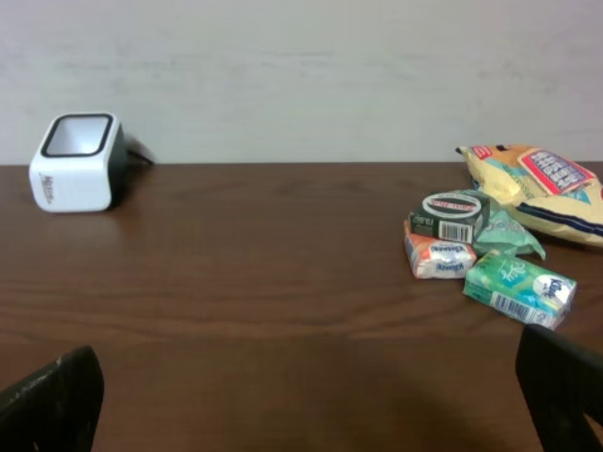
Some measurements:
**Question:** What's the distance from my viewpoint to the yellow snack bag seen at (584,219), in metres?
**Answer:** 0.385 metres

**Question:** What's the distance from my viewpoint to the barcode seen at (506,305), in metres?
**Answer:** 0.333 metres

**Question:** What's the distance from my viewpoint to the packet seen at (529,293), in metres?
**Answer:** 0.323 metres

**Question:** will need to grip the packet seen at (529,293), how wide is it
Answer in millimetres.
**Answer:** 50 millimetres

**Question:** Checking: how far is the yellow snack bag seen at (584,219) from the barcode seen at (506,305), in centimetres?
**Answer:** 13.4 centimetres

